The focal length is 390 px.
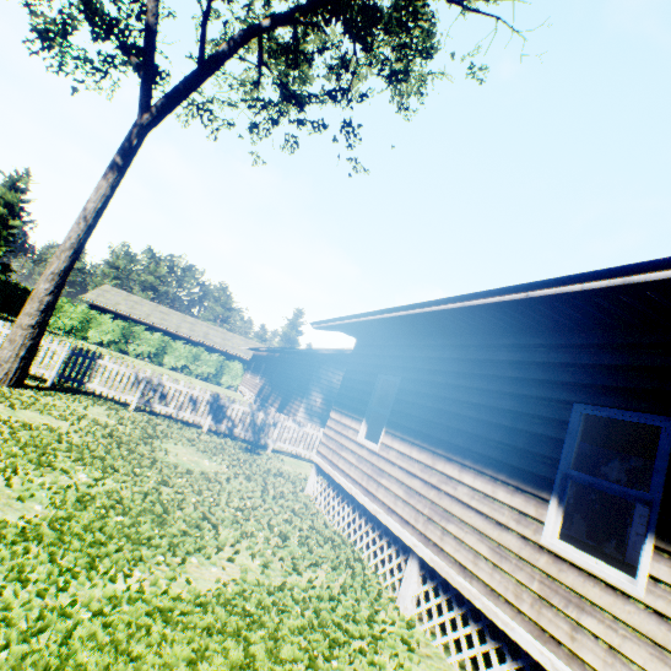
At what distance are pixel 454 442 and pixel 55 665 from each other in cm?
510

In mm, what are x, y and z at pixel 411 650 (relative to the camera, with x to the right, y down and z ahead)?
(937, 3868, 4876)

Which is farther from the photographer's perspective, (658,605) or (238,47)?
(238,47)

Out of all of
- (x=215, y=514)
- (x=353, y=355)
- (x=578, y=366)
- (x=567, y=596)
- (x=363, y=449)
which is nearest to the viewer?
(x=567, y=596)

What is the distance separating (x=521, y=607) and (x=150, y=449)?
320 inches

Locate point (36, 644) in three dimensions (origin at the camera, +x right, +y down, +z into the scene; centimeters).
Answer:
(-230, 238, 311)

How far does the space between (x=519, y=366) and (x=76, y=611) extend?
18.6 feet

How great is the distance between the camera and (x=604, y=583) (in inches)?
144

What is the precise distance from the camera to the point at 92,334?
34.6 meters

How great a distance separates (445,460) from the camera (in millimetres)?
6163

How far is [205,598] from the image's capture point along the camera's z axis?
445 cm

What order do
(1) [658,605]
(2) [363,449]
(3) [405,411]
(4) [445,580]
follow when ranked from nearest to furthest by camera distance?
(1) [658,605]
(4) [445,580]
(3) [405,411]
(2) [363,449]

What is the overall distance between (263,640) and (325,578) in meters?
2.12

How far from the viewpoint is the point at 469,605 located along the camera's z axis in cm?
495

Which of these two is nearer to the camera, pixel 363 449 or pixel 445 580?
pixel 445 580

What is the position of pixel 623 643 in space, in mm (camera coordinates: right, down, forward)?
(2475, 2642, 3381)

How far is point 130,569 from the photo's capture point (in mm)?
4553

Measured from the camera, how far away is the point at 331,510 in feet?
29.7

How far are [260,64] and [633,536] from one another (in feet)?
67.1

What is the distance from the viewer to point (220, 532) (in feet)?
20.3

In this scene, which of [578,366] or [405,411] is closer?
[578,366]

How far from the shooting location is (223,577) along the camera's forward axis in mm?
5119

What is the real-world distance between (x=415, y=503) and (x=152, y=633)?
4.06 metres
